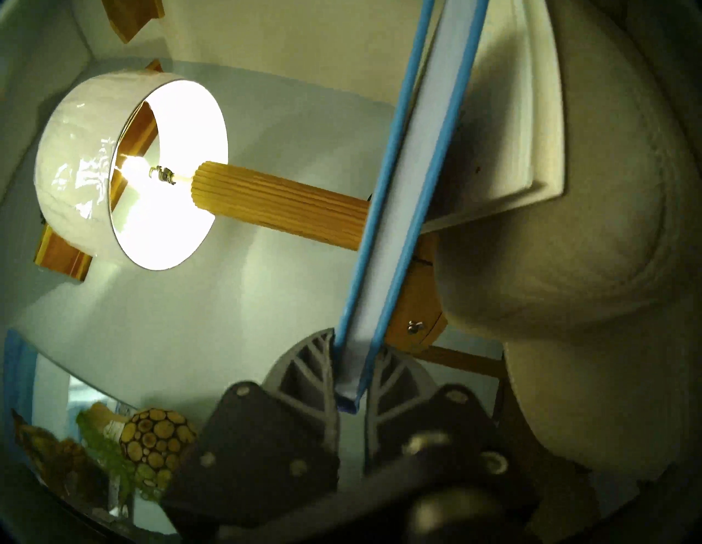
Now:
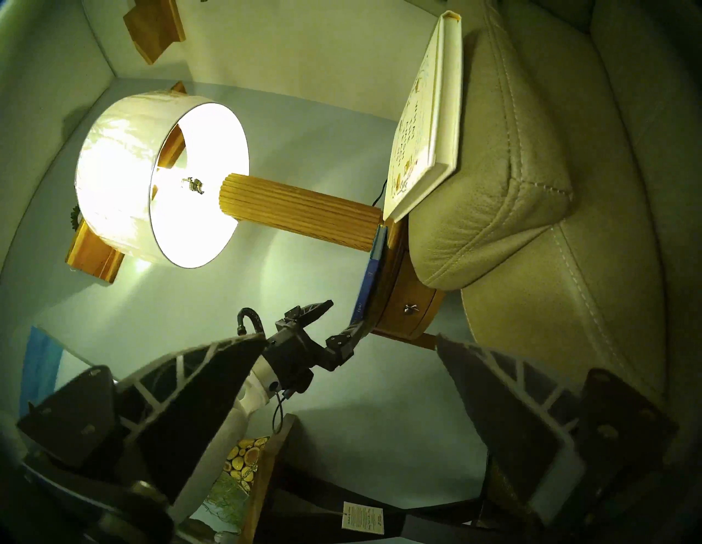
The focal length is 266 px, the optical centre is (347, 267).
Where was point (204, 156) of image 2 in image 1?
[178, 142]
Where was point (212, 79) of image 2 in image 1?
[190, 57]
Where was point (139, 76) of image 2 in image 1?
[116, 56]
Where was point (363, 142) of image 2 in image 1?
[354, 127]
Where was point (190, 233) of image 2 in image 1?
[162, 228]
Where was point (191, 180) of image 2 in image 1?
[160, 169]
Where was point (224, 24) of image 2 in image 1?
out of view
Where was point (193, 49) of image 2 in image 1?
[171, 25]
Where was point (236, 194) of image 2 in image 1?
[211, 186]
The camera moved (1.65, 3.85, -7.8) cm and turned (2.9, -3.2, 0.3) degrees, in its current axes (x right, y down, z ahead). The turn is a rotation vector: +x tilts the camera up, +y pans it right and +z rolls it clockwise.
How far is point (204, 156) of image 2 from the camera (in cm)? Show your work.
In image 1: (178, 142)
Lens distortion: too large to triangulate
Estimated depth ≈ 86.7 cm
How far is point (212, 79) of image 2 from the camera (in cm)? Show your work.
In image 1: (190, 57)
Lens distortion: too large to triangulate
Estimated depth ≈ 130.1 cm
